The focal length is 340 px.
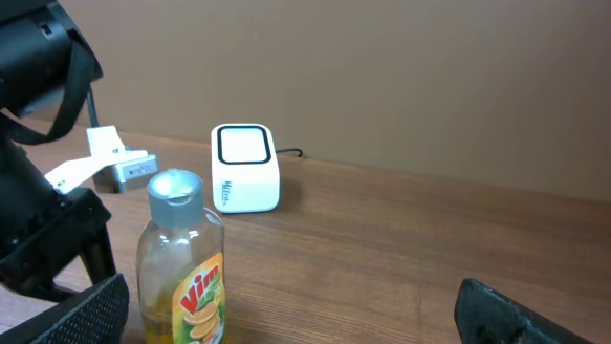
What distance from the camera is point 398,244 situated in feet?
1.403

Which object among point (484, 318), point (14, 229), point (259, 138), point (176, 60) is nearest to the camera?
point (484, 318)

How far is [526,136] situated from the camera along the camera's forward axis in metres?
0.562

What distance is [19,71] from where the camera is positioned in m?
0.183

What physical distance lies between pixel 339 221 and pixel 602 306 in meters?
0.289

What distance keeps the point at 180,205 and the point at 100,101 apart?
2.065 ft

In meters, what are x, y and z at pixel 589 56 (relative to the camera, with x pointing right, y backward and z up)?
(0.406, -0.498, 0.166)

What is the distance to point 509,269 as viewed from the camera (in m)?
0.403

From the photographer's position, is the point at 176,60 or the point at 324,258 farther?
the point at 176,60

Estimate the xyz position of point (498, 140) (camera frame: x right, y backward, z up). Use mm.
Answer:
(319, -572, 53)

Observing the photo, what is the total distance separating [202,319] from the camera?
0.720ft

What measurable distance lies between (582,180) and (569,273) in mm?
248

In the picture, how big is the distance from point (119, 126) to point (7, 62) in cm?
57.2

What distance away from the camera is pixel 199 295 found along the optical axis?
208mm

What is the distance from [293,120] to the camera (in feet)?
2.046

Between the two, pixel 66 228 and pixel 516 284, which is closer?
pixel 66 228

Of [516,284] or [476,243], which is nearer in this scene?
[516,284]

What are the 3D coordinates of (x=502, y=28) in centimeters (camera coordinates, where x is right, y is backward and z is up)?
(28.7, -50.2, 20.9)

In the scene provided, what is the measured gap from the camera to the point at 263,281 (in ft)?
1.151

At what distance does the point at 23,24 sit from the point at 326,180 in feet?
1.443

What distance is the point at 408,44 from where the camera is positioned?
1.753 ft

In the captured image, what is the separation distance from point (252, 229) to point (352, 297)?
15.4 centimetres

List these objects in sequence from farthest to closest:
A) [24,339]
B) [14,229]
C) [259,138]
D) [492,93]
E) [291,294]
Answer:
[492,93] → [259,138] → [291,294] → [14,229] → [24,339]
